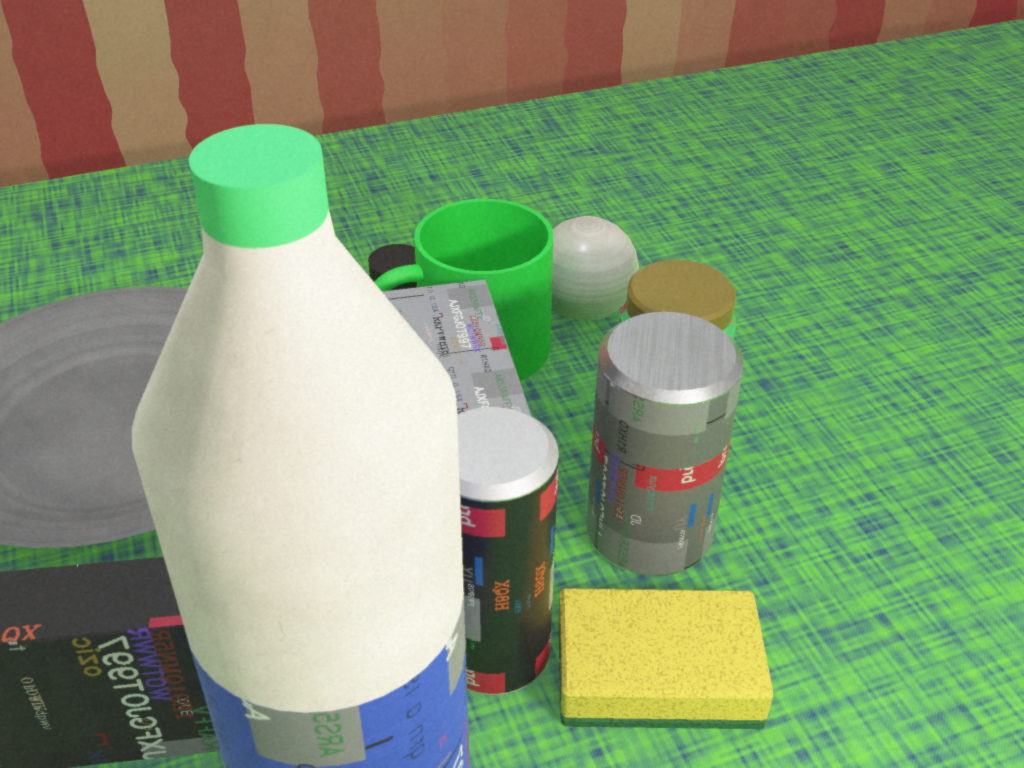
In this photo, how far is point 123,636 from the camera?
430 millimetres

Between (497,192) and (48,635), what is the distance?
517mm

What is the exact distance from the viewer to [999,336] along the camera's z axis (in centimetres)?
71.7

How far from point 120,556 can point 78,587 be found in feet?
0.428

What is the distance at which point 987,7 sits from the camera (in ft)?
4.068

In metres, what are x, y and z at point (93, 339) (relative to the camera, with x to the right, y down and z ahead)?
(-0.260, -0.028, 0.695)

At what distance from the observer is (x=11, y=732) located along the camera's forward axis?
1.505 feet

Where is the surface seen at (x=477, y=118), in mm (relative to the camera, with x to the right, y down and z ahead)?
(-29, -225, 946)

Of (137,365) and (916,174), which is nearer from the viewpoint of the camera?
(137,365)

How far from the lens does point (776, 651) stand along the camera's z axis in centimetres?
52.8

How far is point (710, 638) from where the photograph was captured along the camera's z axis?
19.76 inches

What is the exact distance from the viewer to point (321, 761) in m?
0.340

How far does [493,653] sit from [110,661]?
6.17 inches

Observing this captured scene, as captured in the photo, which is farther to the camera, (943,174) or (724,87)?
(724,87)

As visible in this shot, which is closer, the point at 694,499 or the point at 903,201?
the point at 694,499

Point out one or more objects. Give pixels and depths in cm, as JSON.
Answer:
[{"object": "can", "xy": [660, 440], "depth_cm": 49.9}, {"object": "sponge", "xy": [662, 659], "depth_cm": 49.3}]

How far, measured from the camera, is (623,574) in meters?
0.564

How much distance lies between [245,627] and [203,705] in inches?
7.27
